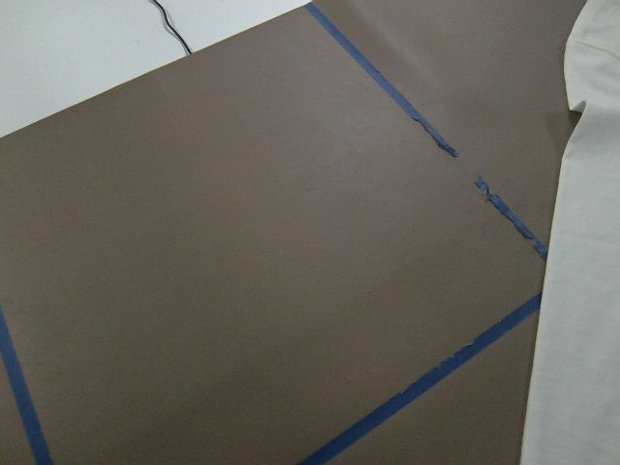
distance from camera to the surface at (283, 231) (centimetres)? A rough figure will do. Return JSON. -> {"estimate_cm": 39}
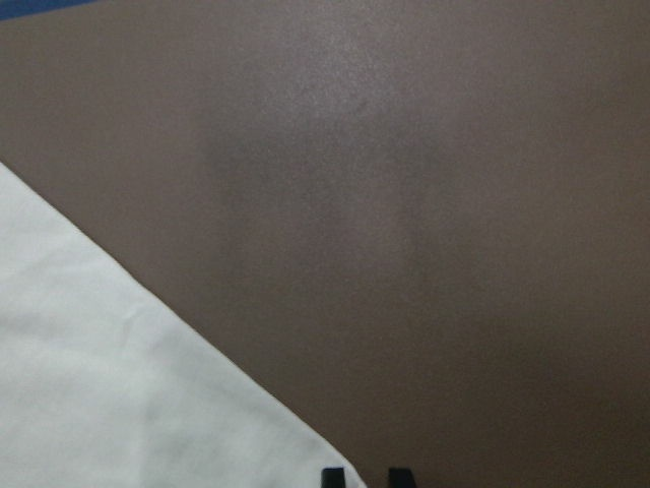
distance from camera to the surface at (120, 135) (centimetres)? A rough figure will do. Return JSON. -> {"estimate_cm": 19}
